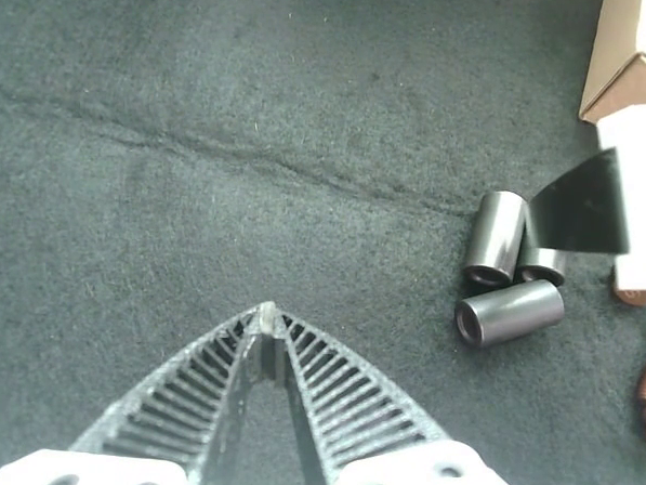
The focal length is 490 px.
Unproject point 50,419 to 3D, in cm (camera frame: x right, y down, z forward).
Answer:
(-8.5, 5.5, 15.2)

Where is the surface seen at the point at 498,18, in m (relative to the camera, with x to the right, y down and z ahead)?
(0.090, -0.114, 0.255)

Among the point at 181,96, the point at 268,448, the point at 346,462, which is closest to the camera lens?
the point at 346,462

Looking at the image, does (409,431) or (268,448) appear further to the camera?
(268,448)

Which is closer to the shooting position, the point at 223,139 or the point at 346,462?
the point at 346,462

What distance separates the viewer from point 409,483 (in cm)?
7.6

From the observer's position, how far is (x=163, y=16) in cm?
22.0

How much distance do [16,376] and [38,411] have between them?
0.045ft

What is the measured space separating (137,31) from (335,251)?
13.1cm

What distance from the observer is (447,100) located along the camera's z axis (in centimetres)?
22.9

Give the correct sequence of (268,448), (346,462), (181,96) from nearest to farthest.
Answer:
(346,462), (268,448), (181,96)

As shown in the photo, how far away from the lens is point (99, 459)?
0.075 metres

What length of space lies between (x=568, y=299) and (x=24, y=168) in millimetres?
215

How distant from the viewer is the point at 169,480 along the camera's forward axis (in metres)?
0.071

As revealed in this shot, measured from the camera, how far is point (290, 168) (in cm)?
20.1

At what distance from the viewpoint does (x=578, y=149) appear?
9.01 inches

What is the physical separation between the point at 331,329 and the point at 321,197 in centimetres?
5.4

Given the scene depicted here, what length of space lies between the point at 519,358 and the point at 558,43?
16.8cm

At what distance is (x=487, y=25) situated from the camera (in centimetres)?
25.2

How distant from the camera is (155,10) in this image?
8.67 inches

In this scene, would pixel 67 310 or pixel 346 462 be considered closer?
pixel 346 462

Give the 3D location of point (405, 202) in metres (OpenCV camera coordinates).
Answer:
(0.034, -0.016, 0.203)

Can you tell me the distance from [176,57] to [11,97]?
6.7 cm
